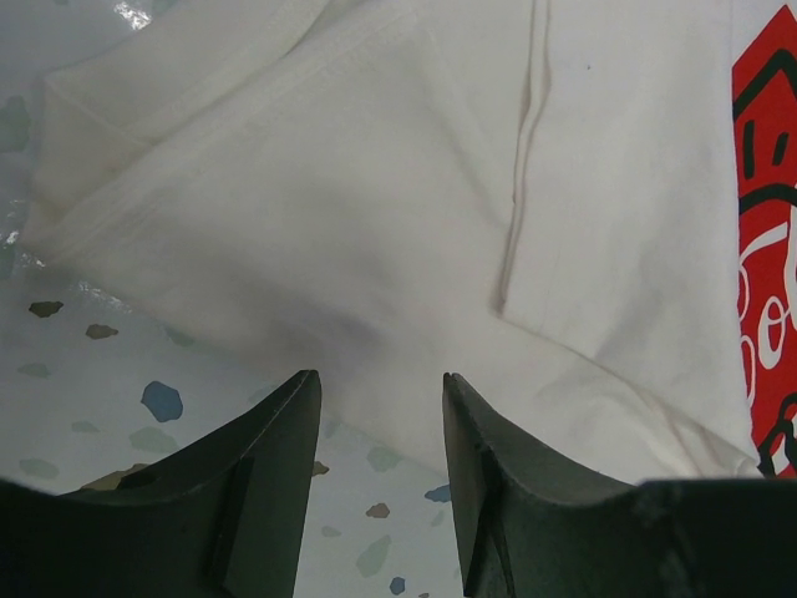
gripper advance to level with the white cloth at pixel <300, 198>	0.054 meters.
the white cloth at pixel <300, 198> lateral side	Left.
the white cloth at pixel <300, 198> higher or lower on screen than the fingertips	Higher.
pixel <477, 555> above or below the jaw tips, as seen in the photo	Below.
